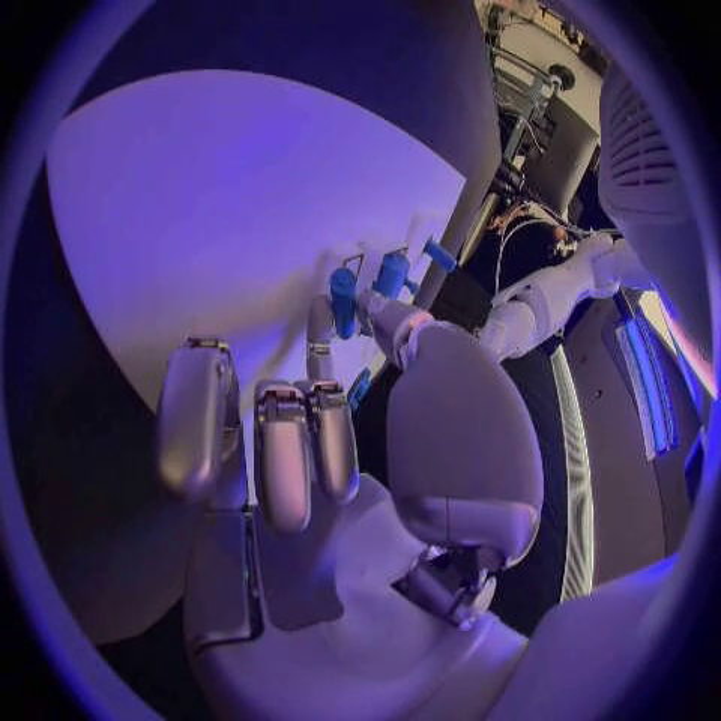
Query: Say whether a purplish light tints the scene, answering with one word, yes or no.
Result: Yes
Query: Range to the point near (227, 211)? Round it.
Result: 6 centimetres
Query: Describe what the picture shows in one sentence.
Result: A robotic hand seen from its wrist reaches toward small blue objects on a pale surface, with another robot arm and some equipment off to the right, all under purplish light.
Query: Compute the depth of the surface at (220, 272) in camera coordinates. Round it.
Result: 7 centimetres
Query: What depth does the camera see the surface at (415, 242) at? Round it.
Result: 21 centimetres
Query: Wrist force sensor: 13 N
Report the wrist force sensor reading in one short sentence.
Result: The wrist force sensor reads 13 N.
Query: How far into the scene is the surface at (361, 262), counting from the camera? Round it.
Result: 13 centimetres
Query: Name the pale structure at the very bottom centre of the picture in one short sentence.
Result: It is the palm of a robotic hand.
